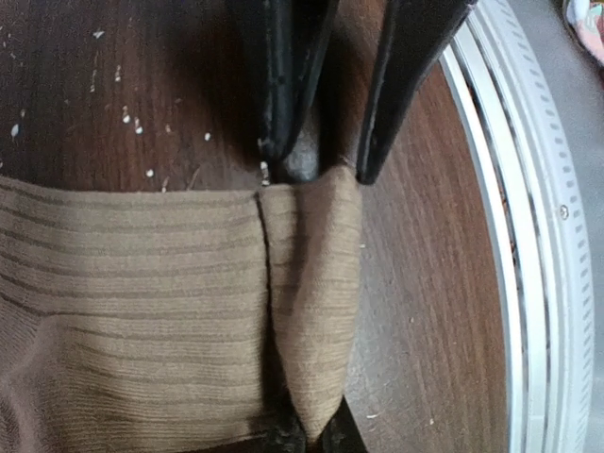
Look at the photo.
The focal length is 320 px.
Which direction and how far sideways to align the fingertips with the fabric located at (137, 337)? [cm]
Best guess: 5.0 cm to the left.
